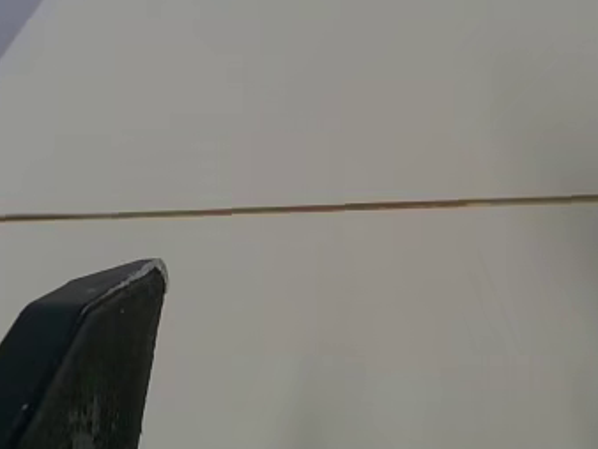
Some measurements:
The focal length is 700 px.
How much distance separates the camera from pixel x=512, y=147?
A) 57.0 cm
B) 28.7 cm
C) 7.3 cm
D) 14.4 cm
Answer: B
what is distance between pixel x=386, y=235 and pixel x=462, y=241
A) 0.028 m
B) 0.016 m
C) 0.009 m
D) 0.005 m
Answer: A
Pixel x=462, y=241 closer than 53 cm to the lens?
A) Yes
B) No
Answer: A
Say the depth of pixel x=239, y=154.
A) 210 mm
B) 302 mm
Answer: B
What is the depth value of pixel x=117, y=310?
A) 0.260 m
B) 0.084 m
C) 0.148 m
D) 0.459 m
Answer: B
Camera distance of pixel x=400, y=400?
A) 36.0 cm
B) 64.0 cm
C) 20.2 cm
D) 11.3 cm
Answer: C
